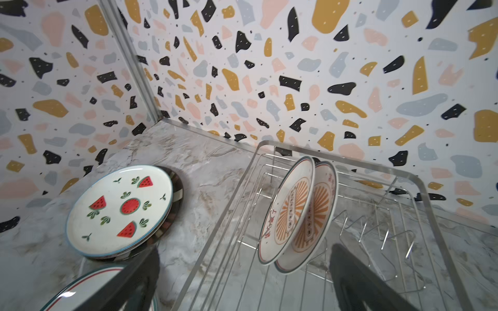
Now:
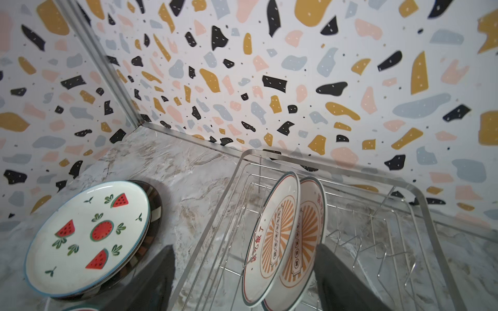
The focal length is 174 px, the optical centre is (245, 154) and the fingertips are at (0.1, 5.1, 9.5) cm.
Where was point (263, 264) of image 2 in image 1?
[279, 235]
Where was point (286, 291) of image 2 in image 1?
[298, 254]
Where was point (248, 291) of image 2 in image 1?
[263, 254]
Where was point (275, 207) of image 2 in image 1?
[288, 191]
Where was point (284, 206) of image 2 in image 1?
[298, 187]
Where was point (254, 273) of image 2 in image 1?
[268, 244]
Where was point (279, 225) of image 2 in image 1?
[293, 202]
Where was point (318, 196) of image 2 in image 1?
[331, 177]
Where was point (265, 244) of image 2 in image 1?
[279, 221]
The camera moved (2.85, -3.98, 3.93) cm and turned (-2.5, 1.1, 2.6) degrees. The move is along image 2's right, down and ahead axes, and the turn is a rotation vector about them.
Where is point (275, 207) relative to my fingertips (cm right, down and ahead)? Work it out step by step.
Same point in image 1: (288, 191)
Lens distortion: small
Without the rotation = (288, 191) rotated by (2.5, -1.1, -2.6) degrees = (286, 181)
Disparity in y = 181 − 207 = -26 px
Pixels from centre = 181 − 154 = 27 px
Depth = (focal length × move down − pixels from centre × move ahead) ÷ disparity = (174 × (-3.98) − 27 × 3.93) ÷ (-26) = (-692.52 − 106.11) ÷ (-26) = -798.63 ÷ (-26) = 30.7 cm
Right of the camera ≈ 5.3 cm
Down from the camera ≈ 8.7 cm
Offset = (right, down, depth) − fingertips = (5.3, 8.7, 30.7) − (0.1, 5.1, 9.5) = (5.2, 3.6, 21.2) cm
Would closing now pinch that exact spot? no
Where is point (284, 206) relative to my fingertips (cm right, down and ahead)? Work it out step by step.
Same point in image 1: (298, 187)
Lens distortion: small
Without the rotation = (298, 187) rotated by (2.5, -1.1, -2.6) degrees = (295, 177)
Disparity in y = 177 − 206 = -29 px
Pixels from centre = 177 − 154 = 23 px
Depth = (focal length × move down − pixels from centre × move ahead) ÷ disparity = (174 × (-3.98) − 23 × 3.93) ÷ (-29) = (-692.52 − 90.39) ÷ (-29) = -782.91 ÷ (-29) = 27.0 cm
Right of the camera ≈ 6.1 cm
Down from the camera ≈ 7.5 cm
Offset = (right, down, depth) − fingertips = (6.1, 7.5, 27.0) − (0.1, 5.1, 9.5) = (6.0, 2.4, 17.5) cm
Would closing now pinch that exact spot? no
